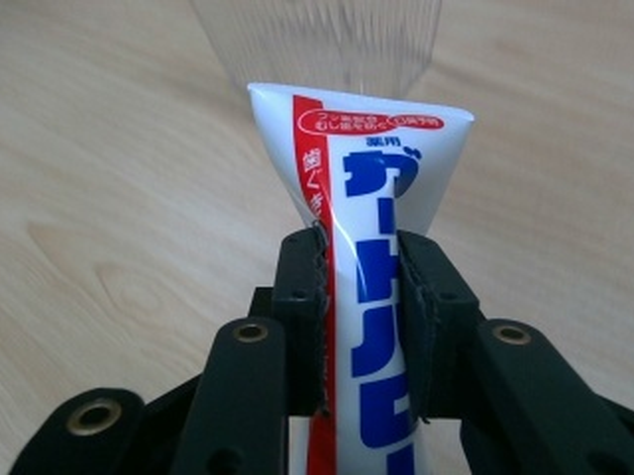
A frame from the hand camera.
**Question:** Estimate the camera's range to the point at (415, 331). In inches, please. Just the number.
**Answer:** 3.2

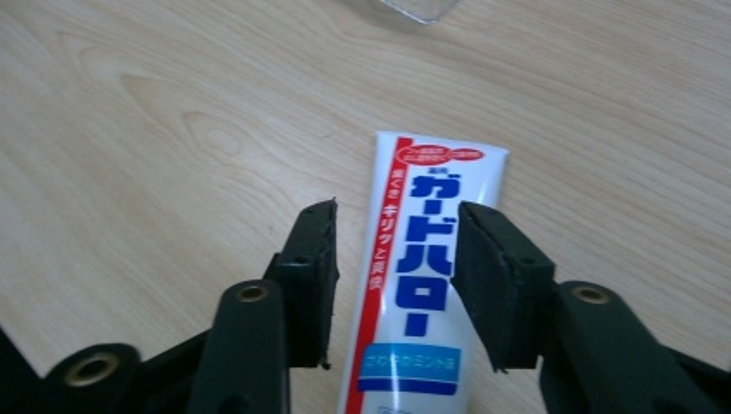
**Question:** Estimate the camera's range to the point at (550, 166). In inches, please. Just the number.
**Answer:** 6.8

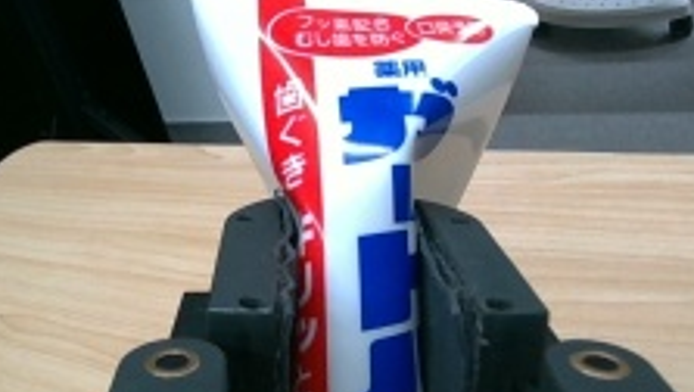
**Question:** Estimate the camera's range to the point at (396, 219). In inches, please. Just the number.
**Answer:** 3.8

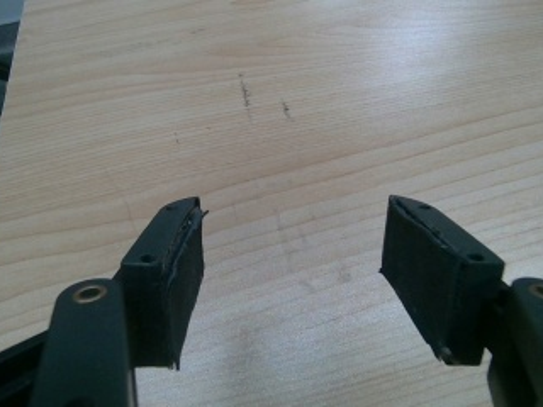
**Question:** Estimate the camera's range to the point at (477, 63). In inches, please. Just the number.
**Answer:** 8.8

